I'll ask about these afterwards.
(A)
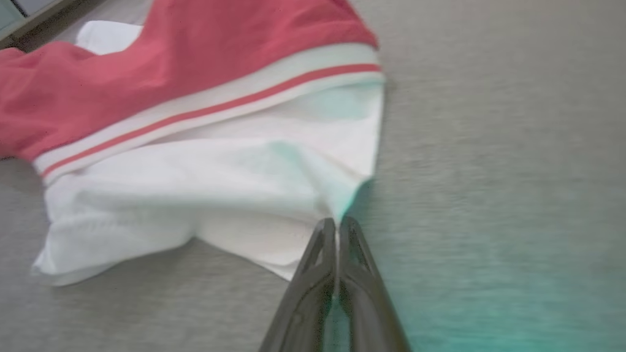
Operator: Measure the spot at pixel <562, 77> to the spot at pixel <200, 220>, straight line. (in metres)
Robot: about 0.162 m
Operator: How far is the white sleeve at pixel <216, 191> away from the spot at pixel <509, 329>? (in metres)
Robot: about 0.097 m
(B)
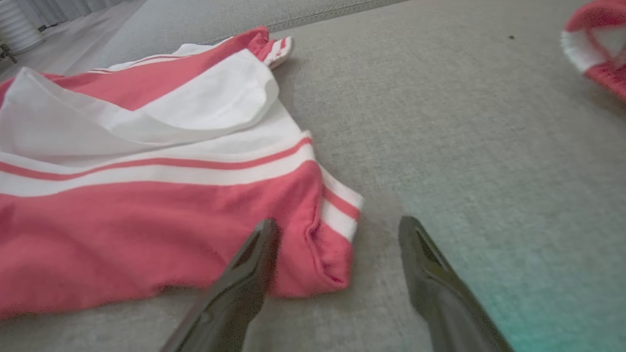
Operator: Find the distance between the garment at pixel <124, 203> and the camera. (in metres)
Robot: about 0.104 m
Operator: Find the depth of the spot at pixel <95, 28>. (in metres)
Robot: about 2.500 m
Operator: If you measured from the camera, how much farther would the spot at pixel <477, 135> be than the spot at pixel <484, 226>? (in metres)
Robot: about 0.030 m
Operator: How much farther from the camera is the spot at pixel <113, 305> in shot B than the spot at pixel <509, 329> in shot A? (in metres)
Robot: 0.029 m
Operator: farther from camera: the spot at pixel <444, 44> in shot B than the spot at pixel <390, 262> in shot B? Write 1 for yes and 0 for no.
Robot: 1
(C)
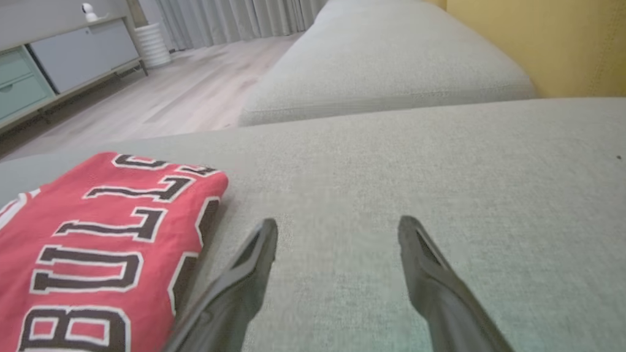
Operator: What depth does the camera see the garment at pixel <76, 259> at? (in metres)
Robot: about 0.170 m
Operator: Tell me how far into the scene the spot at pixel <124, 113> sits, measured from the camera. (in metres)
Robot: about 2.001 m
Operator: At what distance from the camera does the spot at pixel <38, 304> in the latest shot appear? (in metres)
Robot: about 0.154 m
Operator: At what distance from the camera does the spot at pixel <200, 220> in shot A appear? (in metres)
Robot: about 0.112 m
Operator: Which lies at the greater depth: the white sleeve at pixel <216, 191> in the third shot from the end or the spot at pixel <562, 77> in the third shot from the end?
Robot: the spot at pixel <562, 77> in the third shot from the end
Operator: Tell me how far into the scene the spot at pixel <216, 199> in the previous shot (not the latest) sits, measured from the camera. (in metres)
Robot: about 0.109 m
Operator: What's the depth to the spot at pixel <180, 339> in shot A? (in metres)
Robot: about 0.091 m
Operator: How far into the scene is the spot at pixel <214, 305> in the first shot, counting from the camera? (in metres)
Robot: about 0.095 m
